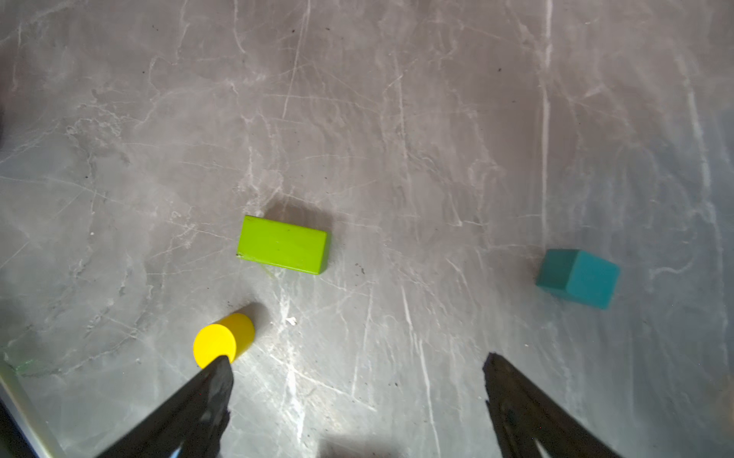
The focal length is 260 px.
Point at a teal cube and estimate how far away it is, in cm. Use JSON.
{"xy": [579, 277], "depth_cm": 17.3}
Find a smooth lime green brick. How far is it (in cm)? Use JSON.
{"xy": [276, 244], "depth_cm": 18.1}
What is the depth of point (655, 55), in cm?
21.6
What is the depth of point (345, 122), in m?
0.218
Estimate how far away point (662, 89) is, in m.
0.214
